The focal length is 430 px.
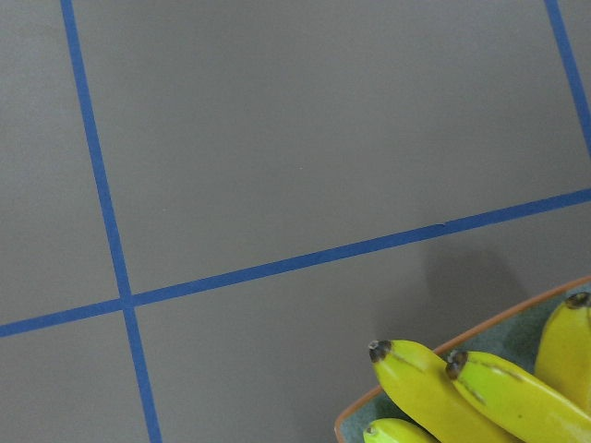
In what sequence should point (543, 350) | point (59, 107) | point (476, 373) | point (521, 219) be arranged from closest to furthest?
point (476, 373)
point (543, 350)
point (521, 219)
point (59, 107)

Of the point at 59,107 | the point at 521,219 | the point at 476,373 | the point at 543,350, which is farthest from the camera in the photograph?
the point at 59,107

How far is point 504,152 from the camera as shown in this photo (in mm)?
351

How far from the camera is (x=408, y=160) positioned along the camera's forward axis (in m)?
0.355

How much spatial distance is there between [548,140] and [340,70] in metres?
0.180

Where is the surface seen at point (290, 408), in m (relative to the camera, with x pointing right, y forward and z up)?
(-0.004, 0.351, -0.152)

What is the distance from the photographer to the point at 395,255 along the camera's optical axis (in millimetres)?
352

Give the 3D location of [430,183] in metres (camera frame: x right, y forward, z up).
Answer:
(0.111, 0.353, 0.033)

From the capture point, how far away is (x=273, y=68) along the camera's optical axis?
36.5 cm

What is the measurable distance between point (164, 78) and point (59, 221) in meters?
0.152

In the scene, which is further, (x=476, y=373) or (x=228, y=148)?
(x=228, y=148)

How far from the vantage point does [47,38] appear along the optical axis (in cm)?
37.7

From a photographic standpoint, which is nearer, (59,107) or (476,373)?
(476,373)

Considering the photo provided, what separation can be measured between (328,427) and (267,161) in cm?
22.4

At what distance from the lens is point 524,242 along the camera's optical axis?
0.346 m

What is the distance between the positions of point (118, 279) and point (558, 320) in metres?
0.329

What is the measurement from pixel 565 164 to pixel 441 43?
0.142 m

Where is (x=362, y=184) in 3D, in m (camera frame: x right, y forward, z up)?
(0.056, 0.356, 0.033)

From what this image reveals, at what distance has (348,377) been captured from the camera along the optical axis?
0.349m

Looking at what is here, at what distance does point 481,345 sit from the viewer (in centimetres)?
29.2

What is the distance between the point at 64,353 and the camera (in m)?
0.363

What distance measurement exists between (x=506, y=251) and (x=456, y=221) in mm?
46

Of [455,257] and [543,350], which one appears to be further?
[455,257]
